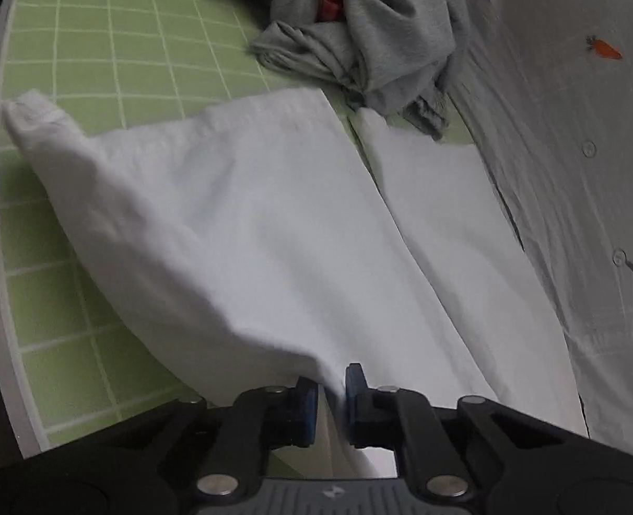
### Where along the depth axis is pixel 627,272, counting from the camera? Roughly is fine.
50 cm

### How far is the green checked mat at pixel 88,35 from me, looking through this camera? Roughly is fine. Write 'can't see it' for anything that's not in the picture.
23 cm

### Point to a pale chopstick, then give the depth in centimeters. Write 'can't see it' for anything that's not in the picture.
can't see it

